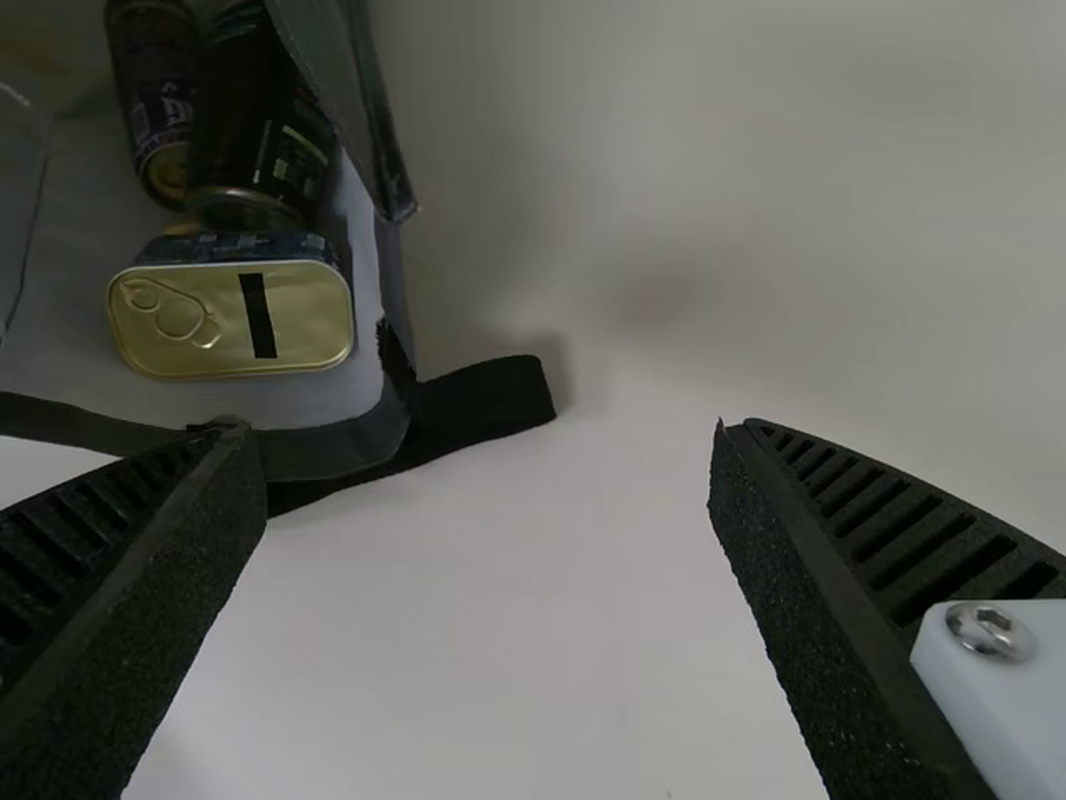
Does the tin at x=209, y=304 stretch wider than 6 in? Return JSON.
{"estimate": false}

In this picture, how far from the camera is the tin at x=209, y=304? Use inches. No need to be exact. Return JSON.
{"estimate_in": 11}

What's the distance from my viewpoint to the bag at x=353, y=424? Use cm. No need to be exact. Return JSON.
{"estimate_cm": 30}

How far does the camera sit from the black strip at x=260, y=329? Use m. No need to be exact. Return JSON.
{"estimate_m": 0.30}

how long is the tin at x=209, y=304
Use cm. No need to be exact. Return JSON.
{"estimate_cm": 10}

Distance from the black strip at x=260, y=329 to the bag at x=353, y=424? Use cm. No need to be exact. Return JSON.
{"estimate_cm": 6}

